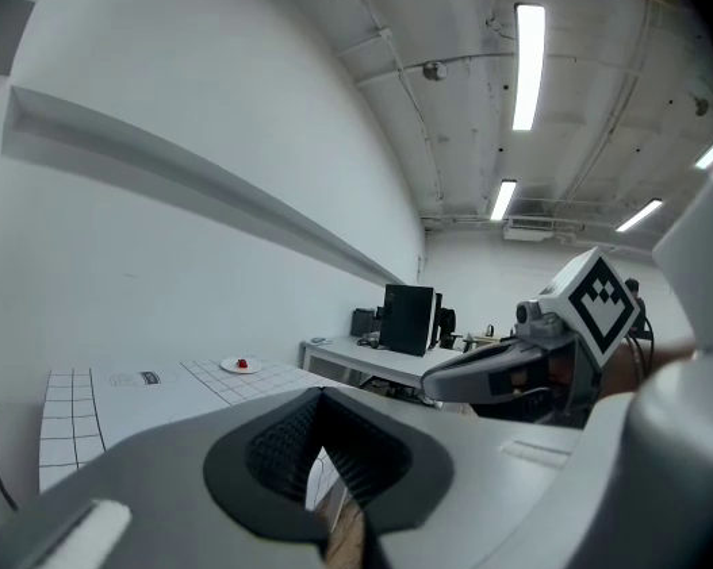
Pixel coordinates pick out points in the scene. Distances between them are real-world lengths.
| Euclidean the spot at pixel <355, 222>–the spot at pixel <376, 169> | 0.75 m. |
| Distance (the spot at pixel <509, 242>, the spot at pixel <168, 380>) | 5.48 m. |
| camera range to the spot at pixel <283, 192> | 0.77 m. |
| the spot at pixel <283, 192> to the spot at pixel <340, 325> dist | 1.08 m. |
| less depth (the spot at pixel <340, 325> vs the spot at pixel <284, 265>) | The spot at pixel <284, 265>. |
| closer: the spot at pixel <376, 169> or the spot at pixel <355, 222> | The spot at pixel <355, 222>. |
| the spot at pixel <509, 242> camera distance | 4.04 m. |
